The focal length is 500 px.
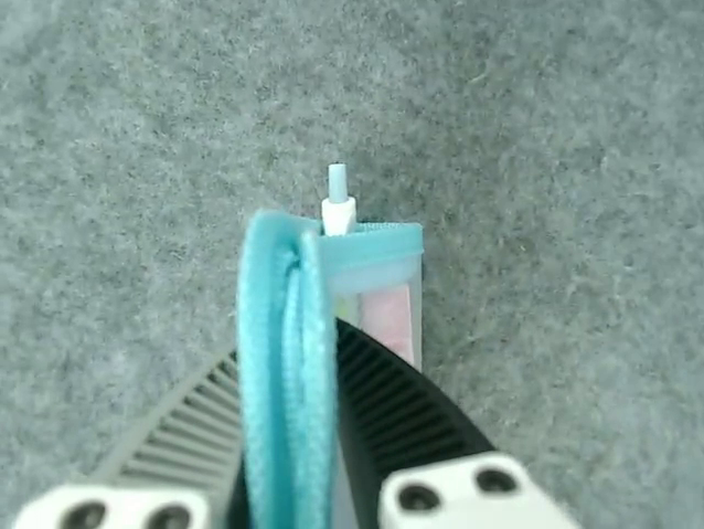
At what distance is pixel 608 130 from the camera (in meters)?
0.181

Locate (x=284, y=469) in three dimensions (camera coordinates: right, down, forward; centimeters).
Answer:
(-1.3, 3.8, 9.2)

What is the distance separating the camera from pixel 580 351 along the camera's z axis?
0.625ft

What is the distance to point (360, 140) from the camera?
0.169m

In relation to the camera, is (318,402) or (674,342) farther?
(674,342)

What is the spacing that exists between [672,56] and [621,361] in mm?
112

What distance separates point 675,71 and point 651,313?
0.289ft

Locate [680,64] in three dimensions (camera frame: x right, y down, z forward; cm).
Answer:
(11.6, -7.1, 17.8)

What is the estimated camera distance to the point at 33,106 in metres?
0.153

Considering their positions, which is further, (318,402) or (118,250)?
(118,250)

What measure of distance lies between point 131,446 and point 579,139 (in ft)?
0.560

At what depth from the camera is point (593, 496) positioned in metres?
0.196

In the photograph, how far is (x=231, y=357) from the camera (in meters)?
0.112

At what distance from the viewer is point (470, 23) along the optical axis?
170 mm

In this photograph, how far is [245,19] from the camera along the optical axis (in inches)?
6.19

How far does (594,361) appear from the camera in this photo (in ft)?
0.628

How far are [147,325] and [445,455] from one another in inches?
4.59

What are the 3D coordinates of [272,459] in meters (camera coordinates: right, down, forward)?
(-0.015, 0.036, 0.090)

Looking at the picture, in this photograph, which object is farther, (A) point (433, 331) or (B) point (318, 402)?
(A) point (433, 331)

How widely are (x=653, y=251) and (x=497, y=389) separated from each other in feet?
0.257
